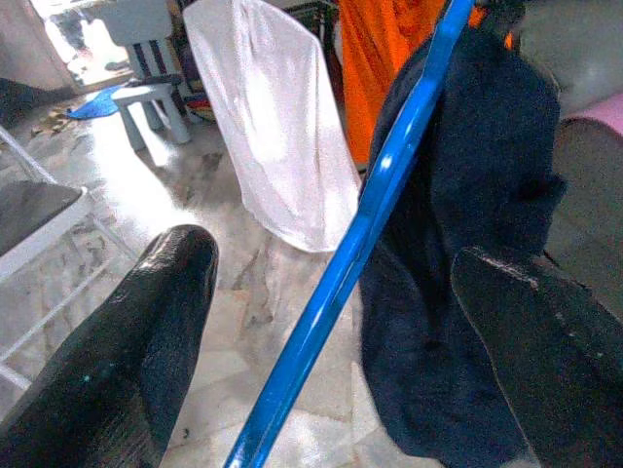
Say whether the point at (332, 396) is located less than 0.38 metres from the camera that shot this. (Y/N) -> N
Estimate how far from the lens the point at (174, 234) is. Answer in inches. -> 3.5 inches
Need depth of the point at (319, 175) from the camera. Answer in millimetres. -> 939 millimetres
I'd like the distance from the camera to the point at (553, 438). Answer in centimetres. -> 6.8 centimetres
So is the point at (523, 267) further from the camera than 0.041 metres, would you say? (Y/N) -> Y
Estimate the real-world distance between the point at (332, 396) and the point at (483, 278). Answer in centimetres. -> 86.1 centimetres
